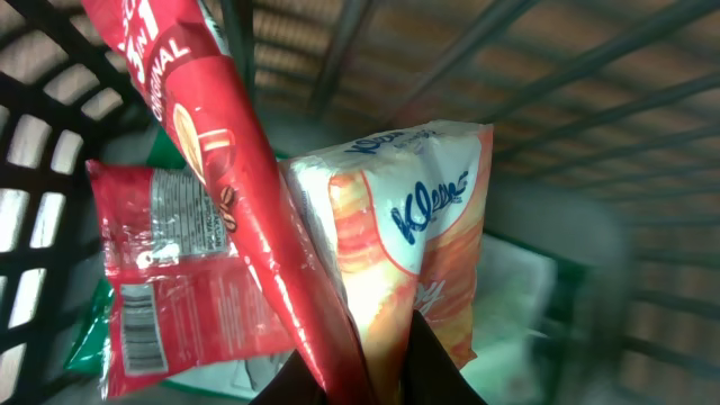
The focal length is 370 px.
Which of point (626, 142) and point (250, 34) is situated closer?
point (250, 34)

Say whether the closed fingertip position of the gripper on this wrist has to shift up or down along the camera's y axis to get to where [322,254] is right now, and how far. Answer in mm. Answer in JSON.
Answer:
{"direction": "up", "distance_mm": 24}

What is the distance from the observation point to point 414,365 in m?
0.068

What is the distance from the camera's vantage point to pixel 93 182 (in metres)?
0.167

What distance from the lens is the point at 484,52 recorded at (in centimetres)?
12.0

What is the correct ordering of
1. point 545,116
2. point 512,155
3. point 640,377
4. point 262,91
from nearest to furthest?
point 545,116 → point 262,91 → point 512,155 → point 640,377

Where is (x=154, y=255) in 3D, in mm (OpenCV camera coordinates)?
(-95, 24, 166)

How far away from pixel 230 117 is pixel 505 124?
146 millimetres

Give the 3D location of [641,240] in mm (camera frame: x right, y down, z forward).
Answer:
(204, 27, 264)

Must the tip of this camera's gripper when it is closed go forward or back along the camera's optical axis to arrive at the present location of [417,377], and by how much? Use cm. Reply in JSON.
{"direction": "back", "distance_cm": 3.2}

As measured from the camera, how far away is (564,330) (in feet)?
0.851

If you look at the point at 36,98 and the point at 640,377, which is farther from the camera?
the point at 640,377

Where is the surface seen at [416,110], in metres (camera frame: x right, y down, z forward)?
(0.026, -0.044, 0.174)

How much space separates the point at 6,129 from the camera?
0.430ft

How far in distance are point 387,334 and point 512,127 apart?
14.0cm

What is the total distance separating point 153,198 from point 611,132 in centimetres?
20.9

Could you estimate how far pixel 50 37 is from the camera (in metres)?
0.124

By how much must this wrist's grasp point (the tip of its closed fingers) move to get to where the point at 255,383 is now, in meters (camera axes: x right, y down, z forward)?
(-0.059, 0.067, 0.108)

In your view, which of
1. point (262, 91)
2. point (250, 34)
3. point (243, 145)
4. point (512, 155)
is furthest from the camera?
point (512, 155)

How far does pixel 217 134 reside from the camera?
0.060m

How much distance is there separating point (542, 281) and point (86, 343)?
27.6 cm

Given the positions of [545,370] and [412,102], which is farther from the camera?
[545,370]

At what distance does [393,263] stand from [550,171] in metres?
0.196

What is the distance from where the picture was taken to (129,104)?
180mm

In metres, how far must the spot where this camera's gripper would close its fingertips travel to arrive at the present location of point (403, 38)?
0.093

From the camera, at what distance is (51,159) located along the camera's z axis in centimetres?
15.6
